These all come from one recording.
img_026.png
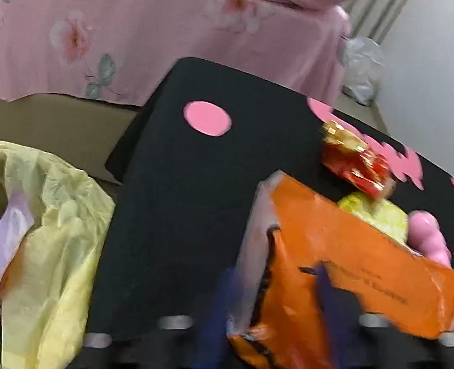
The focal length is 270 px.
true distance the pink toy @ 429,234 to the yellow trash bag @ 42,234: 26.8 cm.
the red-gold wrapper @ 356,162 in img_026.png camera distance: 19.8 cm.
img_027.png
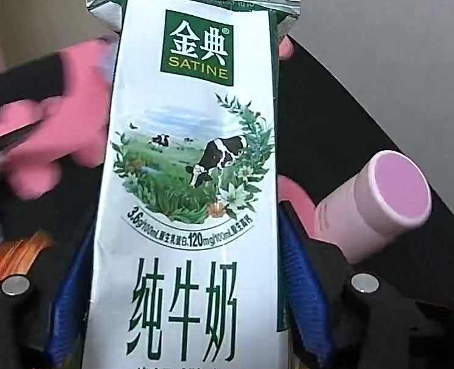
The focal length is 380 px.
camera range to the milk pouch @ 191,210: 9.7 cm.
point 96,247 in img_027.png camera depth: 9.2 cm.
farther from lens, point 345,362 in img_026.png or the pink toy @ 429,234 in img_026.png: The pink toy @ 429,234 in img_026.png.
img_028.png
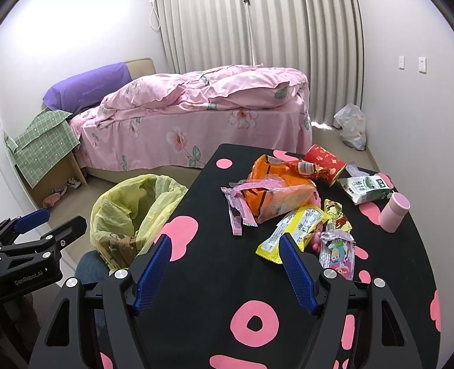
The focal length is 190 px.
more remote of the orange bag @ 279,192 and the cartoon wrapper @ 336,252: The orange bag.
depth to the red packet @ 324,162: 34.2 cm.
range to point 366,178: 34.2 cm.
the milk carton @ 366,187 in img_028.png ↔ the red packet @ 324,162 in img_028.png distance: 12.2 cm.
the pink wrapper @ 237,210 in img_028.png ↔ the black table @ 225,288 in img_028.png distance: 12.9 cm.
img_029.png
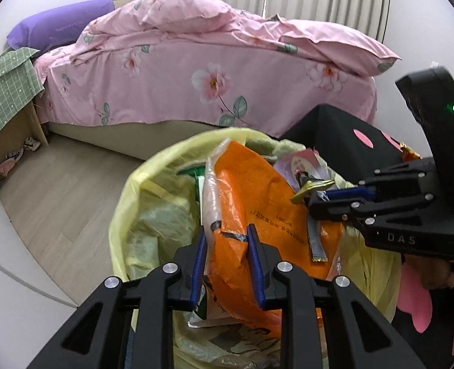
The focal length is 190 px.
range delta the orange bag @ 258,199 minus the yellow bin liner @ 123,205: 3.5 cm.
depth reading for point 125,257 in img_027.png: 9.2 cm.
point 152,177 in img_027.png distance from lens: 9.8 cm.
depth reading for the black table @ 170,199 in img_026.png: 15.5 cm.
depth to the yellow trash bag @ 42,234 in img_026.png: 12.2 cm.
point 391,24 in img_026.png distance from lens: 153.7 cm.
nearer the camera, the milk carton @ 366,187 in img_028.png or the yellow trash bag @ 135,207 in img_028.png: The milk carton.
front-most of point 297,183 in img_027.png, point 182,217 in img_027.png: Point 182,217 in img_027.png.
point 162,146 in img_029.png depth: 71.9 cm.
